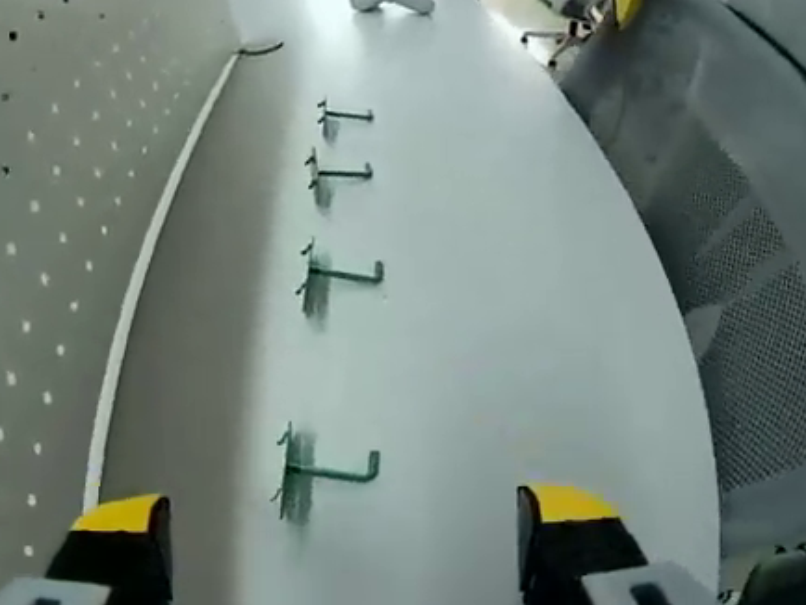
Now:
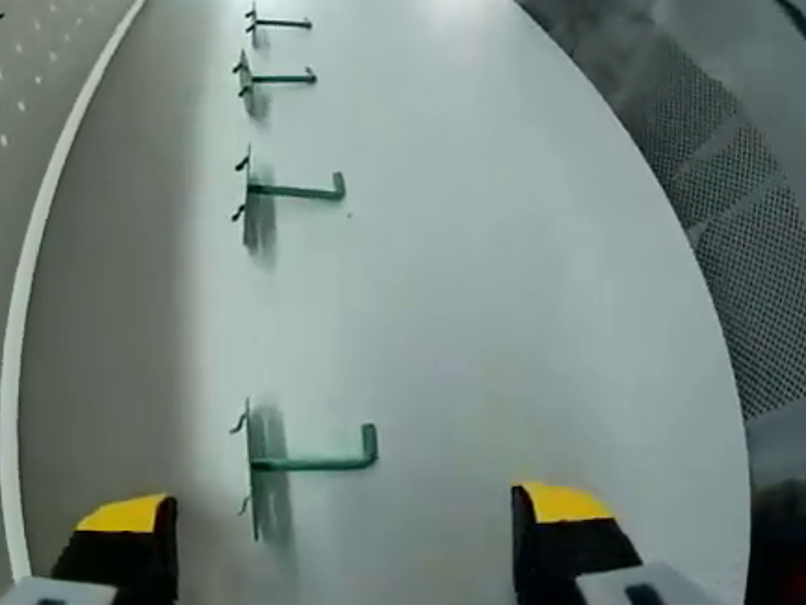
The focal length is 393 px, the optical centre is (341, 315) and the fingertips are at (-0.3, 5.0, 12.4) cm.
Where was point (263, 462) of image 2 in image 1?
[295, 466]
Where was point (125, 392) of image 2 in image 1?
[200, 409]
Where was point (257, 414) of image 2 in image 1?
[297, 436]
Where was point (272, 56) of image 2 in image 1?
[337, 148]
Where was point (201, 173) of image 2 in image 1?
[275, 249]
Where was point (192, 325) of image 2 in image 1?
[258, 366]
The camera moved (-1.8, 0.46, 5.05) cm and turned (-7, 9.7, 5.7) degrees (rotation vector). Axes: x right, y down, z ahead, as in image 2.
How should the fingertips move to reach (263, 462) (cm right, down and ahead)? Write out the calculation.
In image 1: (295, 466)
Lens distortion: too large to triangulate
Depth ≈ 12.3 cm
Right of the camera ≈ -2.6 cm
Down from the camera ≈ 4.9 cm
From the fingertips = (right, down, depth) - fingertips = (-2.6, 4.9, 12.3) - (-0.3, 5.0, 12.4) = (-2.3, -0.1, -0.1) cm
Between the fingers? maybe
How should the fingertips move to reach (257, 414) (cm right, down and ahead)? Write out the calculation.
In image 1: (297, 436)
Lens distortion: too large to triangulate
Depth ≈ 12.9 cm
Right of the camera ≈ -2.9 cm
Down from the camera ≈ 3.4 cm
From the fingertips = (right, down, depth) - fingertips = (-2.9, 3.4, 12.9) - (-0.3, 5.0, 12.4) = (-2.6, -1.6, 0.5) cm
Between the fingers? maybe
